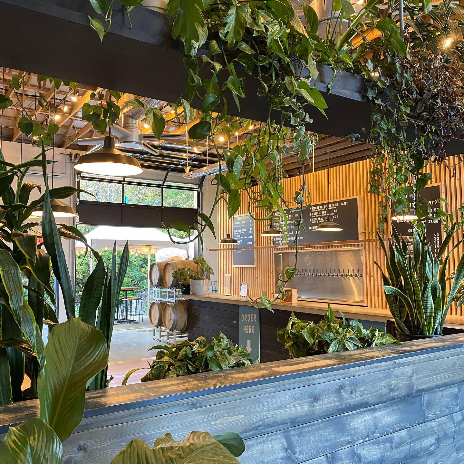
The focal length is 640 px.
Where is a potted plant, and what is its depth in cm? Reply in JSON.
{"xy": [195, 358], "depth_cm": 488.5}
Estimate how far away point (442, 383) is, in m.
5.23
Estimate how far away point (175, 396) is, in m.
4.45
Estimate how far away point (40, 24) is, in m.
4.32
